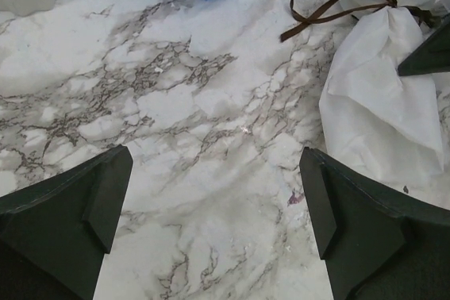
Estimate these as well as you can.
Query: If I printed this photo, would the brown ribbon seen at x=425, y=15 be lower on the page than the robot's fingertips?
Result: No.
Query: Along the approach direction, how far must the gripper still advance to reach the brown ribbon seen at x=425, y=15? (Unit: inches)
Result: Roughly 11.7 in.
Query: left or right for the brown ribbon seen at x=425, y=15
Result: Right.
